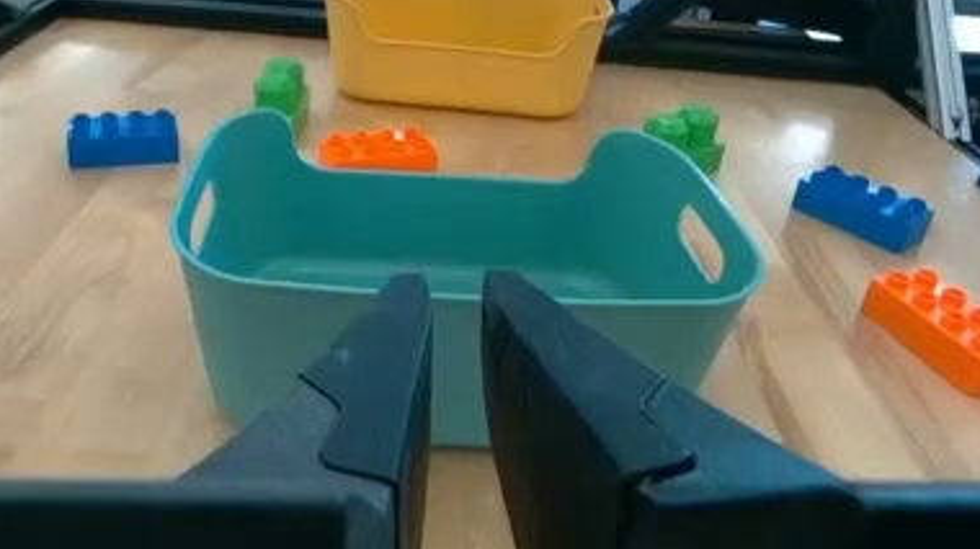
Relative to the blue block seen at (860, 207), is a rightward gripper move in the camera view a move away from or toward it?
Toward.
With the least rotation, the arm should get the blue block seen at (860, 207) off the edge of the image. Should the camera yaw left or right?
Left.
